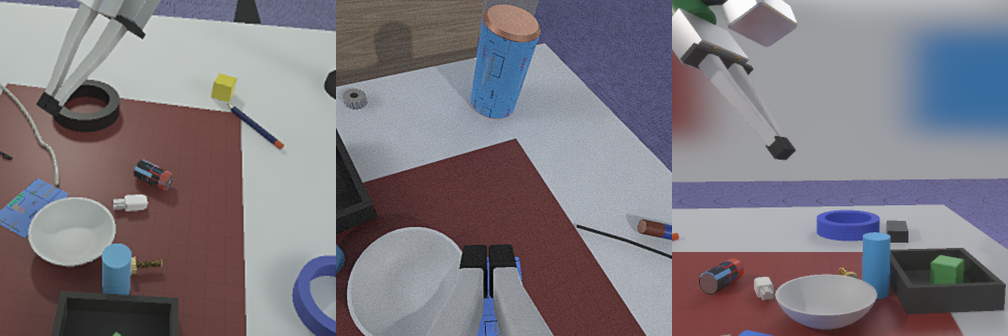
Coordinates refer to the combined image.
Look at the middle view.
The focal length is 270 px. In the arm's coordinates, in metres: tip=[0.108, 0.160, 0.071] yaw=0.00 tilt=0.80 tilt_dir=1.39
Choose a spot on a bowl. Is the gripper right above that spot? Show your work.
Bowl: pixel (402, 285)
Going straight down, the gripper lands at: (459, 306)
Offset right in the image ≈ -0.051 m
Offset up in the image ≈ 0.021 m
Image right, in the arm's axes = (cos(yaw), sin(yaw)) = (cos(0.00), sin(0.00)) = (1.000, 0.000)
Image up, in the arm's axes = (-sin(yaw), cos(yaw)) = (0.000, 1.000)
Move = offset right × image right + offset up × image up = -0.051 × (1.000, 0.000) + 0.021 × (0.000, 1.000) = (-0.051, 0.021) m
Target = tip + move = (0.108, 0.160) + (-0.051, 0.021) = (0.057, 0.181) m
Length of the move = √((-0.051)² + 0.021²) = 0.055 m
Lined up (within 0.02 m)? 0.055 ≥ 0.02, so no
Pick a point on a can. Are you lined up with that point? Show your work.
Can: pixel (503, 59)
Going straight down, the gripper lands at: (459, 306)
Offset right in the image ≈ 0.033 m
Offset up in the image ≈ 0.248 m
Image right, in the arm's axes = (cos(yaw), sin(yaw)) = (cos(0.00), sin(0.00)) = (1.000, 0.000)
Image up, in the arm's axes = (-sin(yaw), cos(yaw)) = (0.000, 1.000)
Move = offset right × image right + offset up × image up = 0.033 × (1.000, 0.000) + 0.248 × (0.000, 1.000) = (0.033, 0.248) m
Target = tip + move = (0.108, 0.160) + (0.033, 0.248) = (0.141, 0.408) m
Length of the move = √(0.033² + 0.248²) = 0.250 m
Lined up (within 0.02 m)? 0.250 ≥ 0.02, so no
